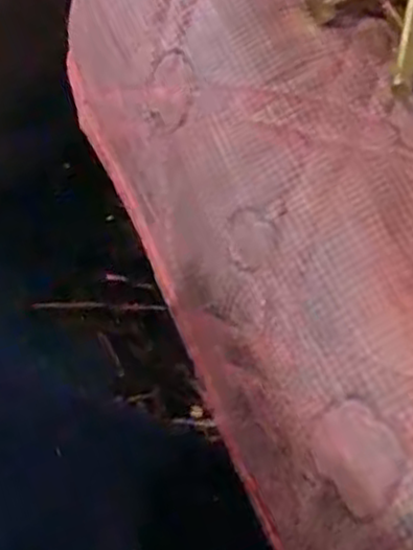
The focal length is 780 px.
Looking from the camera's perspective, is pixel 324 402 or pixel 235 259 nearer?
pixel 324 402

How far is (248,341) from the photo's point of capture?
0.34 meters

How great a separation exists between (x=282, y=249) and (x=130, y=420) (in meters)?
0.54

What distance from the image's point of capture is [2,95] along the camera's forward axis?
595mm

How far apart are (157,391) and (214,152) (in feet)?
1.64

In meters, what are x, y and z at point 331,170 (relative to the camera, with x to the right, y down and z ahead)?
(0.051, -0.043, 0.323)

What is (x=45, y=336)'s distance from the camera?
820mm

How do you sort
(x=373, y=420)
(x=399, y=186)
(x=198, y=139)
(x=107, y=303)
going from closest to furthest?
1. (x=373, y=420)
2. (x=399, y=186)
3. (x=198, y=139)
4. (x=107, y=303)

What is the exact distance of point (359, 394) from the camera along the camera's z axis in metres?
0.29

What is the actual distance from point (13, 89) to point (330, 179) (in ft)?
1.17

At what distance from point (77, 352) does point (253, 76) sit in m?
0.52

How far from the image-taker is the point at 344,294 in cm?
30.5

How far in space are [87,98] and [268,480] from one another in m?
0.24

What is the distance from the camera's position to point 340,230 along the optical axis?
12.34 inches

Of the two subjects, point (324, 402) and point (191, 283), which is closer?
point (324, 402)

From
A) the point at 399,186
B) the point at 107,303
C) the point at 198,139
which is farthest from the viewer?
the point at 107,303

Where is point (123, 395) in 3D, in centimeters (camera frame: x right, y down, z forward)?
(-8.7, 12.4, 82.1)

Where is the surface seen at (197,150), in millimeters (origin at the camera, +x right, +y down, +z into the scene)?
(-4, -59, 360)

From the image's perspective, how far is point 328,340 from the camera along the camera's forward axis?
30.3 centimetres

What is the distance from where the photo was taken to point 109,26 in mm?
421

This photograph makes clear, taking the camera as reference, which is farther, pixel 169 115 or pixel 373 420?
pixel 169 115

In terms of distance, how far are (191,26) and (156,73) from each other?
0.03 m

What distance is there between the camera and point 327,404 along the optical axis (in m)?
0.30
